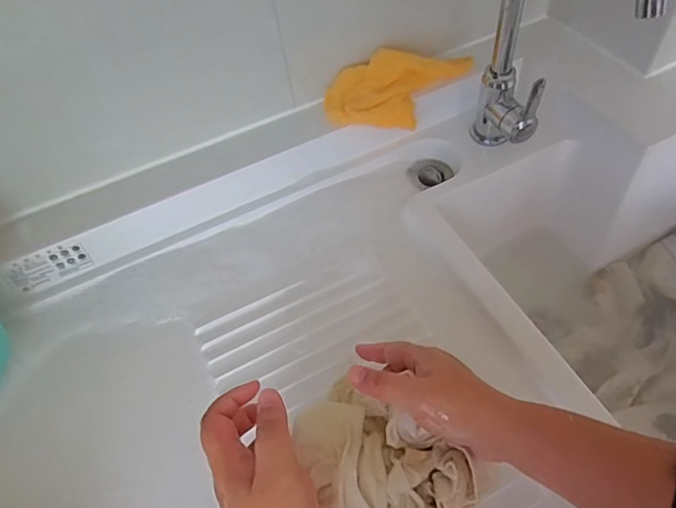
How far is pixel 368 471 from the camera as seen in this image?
344 mm

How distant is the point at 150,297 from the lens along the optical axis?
570 millimetres

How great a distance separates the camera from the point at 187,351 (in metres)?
0.528

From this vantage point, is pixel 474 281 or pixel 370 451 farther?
pixel 474 281

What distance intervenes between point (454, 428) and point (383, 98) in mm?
422

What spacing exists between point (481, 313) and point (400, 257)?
113mm

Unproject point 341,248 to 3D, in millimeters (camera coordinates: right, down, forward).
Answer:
(4, -6, 587)

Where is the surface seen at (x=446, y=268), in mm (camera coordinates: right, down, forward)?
(119, 16, 542)

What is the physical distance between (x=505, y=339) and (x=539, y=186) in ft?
1.004

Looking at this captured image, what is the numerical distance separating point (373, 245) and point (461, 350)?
6.27 inches

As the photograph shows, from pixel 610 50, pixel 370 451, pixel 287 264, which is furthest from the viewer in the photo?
pixel 610 50

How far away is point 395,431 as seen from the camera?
0.364 metres

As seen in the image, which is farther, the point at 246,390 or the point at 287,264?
the point at 287,264

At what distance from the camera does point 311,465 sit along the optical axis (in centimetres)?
34.0

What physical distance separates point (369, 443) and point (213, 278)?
0.969 ft

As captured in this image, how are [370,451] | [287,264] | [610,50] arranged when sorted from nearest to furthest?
[370,451]
[287,264]
[610,50]

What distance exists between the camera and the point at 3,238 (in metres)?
0.574

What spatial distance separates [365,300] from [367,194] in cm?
15.8

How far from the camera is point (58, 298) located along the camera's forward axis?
0.574 meters

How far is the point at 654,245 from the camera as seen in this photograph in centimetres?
71.9

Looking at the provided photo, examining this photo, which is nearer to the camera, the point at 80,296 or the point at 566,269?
the point at 80,296

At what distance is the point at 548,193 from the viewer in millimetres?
699

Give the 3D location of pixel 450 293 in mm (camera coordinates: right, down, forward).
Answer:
(119, 42, 525)
